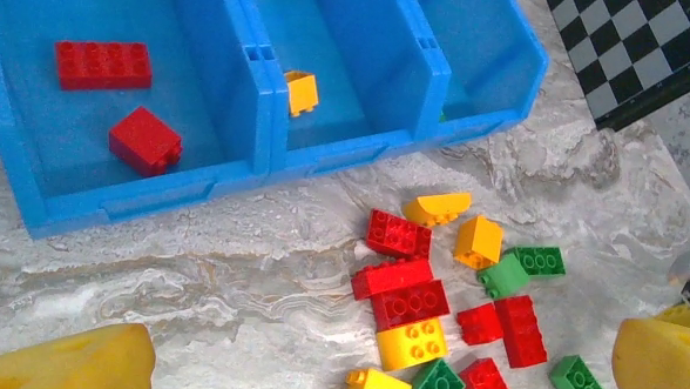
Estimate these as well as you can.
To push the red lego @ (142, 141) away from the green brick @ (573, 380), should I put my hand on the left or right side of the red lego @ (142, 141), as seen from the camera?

right

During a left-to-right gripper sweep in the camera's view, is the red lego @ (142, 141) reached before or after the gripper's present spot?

before

